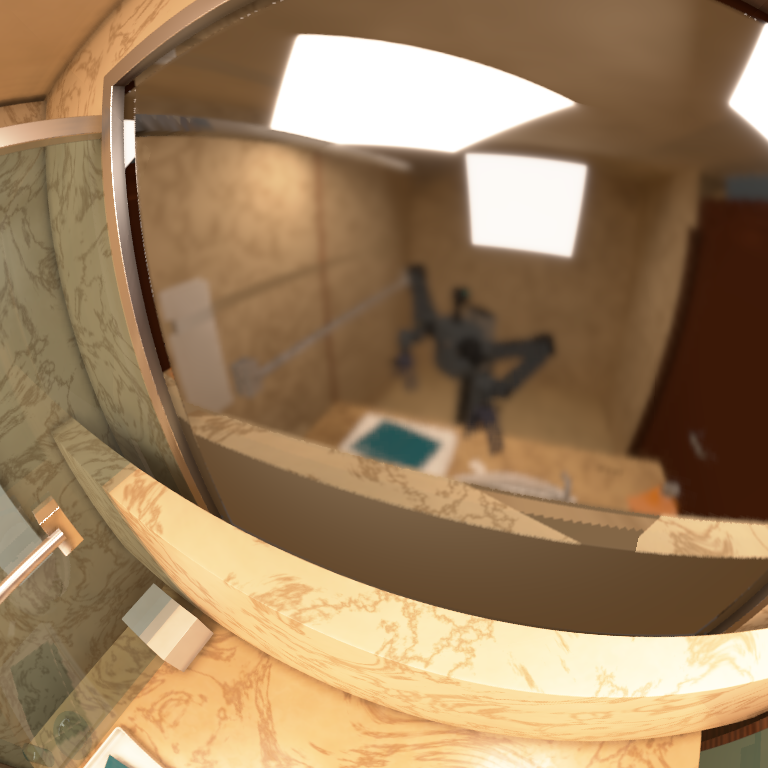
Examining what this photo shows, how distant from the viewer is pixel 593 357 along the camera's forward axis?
273 mm

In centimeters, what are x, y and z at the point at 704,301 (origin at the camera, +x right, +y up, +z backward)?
(28.2, 7.2, -20.3)

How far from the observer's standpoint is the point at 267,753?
487 mm

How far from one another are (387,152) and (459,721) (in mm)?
1039

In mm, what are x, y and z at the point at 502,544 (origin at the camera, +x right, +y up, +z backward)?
(166, -224, -427)

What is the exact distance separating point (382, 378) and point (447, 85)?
0.980 ft

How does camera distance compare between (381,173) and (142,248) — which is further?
(142,248)

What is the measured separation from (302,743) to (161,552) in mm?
639

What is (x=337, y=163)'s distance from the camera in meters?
0.277

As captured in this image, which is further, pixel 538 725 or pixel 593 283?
pixel 538 725

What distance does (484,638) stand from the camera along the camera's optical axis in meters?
0.363

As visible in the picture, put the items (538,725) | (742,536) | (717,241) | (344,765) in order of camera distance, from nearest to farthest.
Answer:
(717,241) → (742,536) → (538,725) → (344,765)

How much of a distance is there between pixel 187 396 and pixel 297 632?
1.460ft

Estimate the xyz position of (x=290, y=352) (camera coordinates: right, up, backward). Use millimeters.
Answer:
(-113, 38, -406)

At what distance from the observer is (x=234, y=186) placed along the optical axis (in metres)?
0.325

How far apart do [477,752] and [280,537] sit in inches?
31.39

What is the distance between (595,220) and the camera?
0.220m

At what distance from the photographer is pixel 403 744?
1.770 feet

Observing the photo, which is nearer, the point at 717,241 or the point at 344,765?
the point at 717,241

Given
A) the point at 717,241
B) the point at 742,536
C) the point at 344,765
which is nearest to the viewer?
the point at 717,241

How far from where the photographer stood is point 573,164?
8.10 inches

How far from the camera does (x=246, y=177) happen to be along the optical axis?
0.315 meters

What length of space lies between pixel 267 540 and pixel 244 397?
41.0 cm
